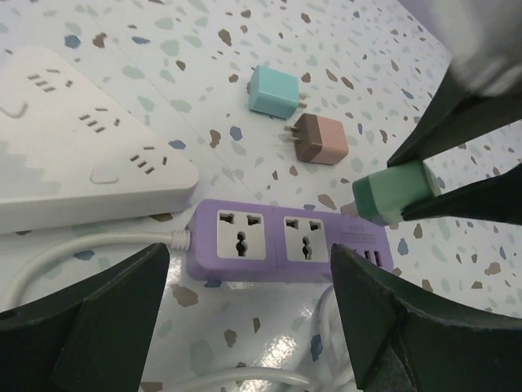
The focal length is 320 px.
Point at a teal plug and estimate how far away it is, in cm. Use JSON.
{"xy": [274, 91], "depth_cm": 29.4}
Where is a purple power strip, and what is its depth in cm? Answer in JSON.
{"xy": [364, 237], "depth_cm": 25.4}
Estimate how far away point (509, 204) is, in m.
0.114
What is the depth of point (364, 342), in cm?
10.2
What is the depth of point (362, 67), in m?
0.421
